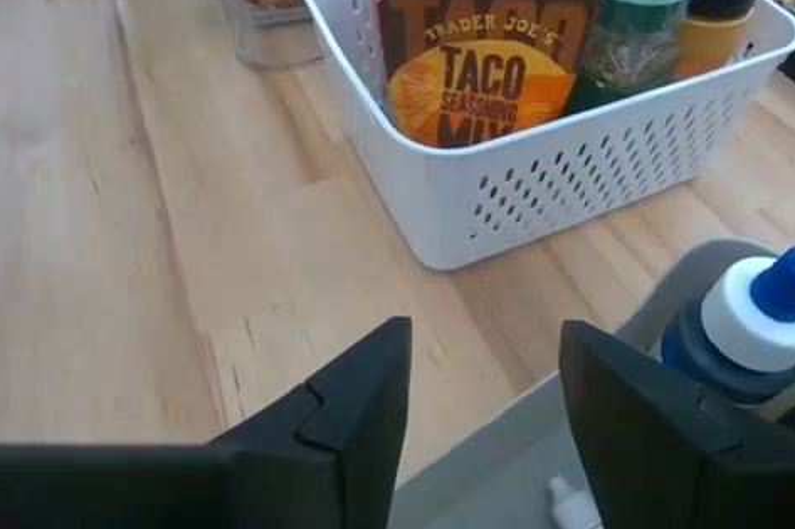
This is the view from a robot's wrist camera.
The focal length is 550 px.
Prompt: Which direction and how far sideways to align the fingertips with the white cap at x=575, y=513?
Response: right 0.034 metres

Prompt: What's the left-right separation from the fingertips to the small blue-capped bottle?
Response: right 0.065 metres

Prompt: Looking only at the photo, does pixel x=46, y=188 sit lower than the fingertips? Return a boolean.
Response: false

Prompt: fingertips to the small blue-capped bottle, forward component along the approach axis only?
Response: roughly 0.025 metres

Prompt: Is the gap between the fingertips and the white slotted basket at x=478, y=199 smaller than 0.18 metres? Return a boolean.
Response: true

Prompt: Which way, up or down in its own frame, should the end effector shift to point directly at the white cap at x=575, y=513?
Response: down

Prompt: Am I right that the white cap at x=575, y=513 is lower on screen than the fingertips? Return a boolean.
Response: true

